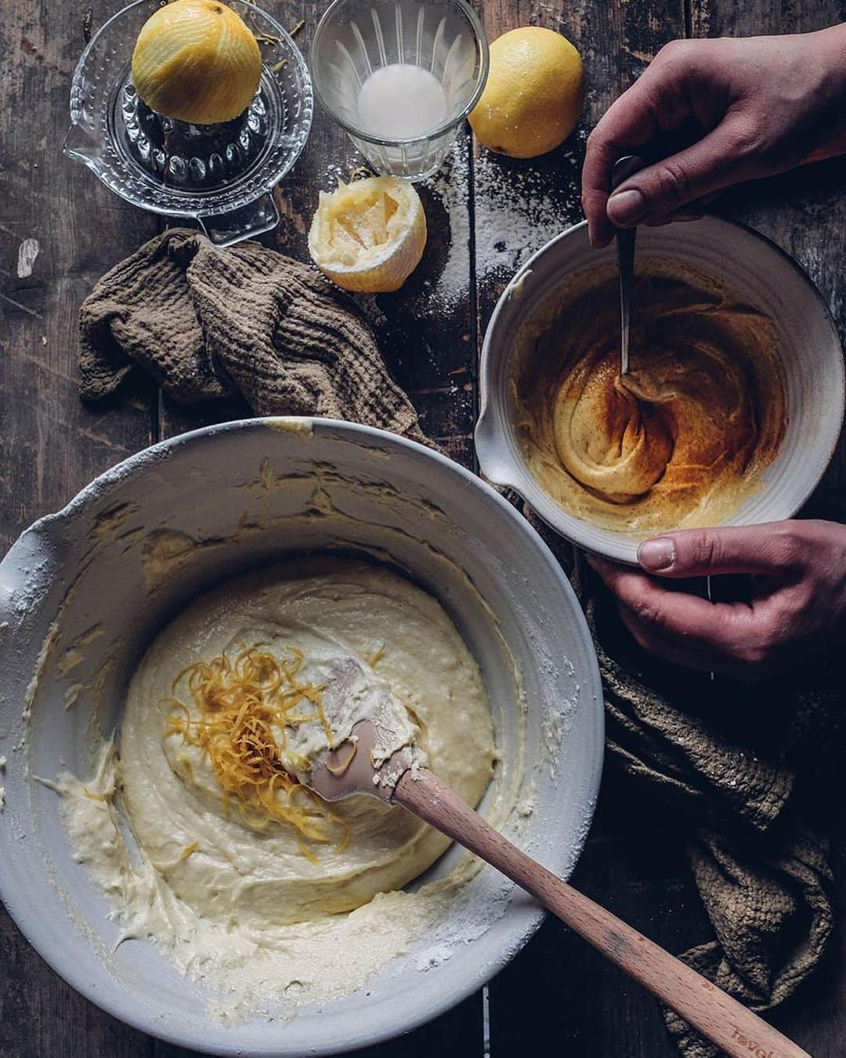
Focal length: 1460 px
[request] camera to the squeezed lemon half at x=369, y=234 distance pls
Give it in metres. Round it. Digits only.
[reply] 0.84
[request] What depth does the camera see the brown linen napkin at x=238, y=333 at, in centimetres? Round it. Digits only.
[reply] 83
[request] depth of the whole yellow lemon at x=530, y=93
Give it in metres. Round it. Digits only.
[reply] 0.82
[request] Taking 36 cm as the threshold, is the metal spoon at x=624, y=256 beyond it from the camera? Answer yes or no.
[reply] yes
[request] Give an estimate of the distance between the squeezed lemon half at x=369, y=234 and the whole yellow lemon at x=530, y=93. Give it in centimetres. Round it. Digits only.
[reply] 12
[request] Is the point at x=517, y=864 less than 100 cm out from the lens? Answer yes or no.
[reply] yes
